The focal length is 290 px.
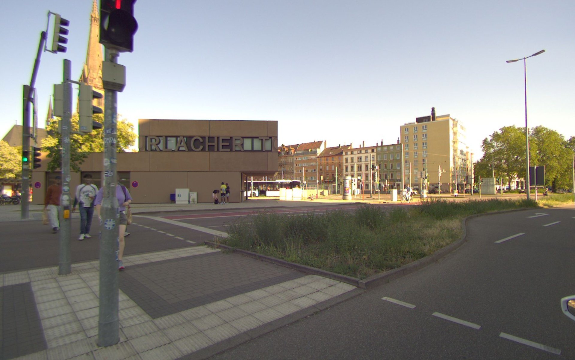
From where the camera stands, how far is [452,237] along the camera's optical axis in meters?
7.96

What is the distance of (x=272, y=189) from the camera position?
51842mm

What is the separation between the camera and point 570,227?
35.4 feet

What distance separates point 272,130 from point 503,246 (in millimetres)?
22795

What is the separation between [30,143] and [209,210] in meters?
9.15

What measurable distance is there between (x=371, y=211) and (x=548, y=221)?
8.91 metres

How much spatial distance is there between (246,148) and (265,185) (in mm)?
23912

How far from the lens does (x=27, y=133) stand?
14.4 m

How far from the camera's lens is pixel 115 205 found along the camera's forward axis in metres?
2.77

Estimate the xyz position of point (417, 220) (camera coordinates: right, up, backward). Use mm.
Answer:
(4841, -1405, -11207)

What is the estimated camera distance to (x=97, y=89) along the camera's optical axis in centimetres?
270

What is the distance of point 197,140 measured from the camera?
91.2 feet

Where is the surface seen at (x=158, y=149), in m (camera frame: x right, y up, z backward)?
(-12.13, 2.91, -27.23)

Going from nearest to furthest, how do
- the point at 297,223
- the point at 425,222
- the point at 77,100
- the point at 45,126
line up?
the point at 77,100 → the point at 297,223 → the point at 425,222 → the point at 45,126

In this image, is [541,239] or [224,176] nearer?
[541,239]

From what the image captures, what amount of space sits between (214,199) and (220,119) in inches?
287

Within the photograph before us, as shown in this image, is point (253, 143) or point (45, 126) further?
point (45, 126)

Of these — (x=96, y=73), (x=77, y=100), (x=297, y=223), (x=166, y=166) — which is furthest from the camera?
(x=166, y=166)

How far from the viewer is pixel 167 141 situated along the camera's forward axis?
3191 centimetres

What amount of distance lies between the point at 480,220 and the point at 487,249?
6.66m

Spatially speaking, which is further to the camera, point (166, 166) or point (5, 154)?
point (5, 154)

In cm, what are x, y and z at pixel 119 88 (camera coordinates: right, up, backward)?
(-158, 84, -273)

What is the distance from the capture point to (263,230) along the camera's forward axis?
7.01 metres
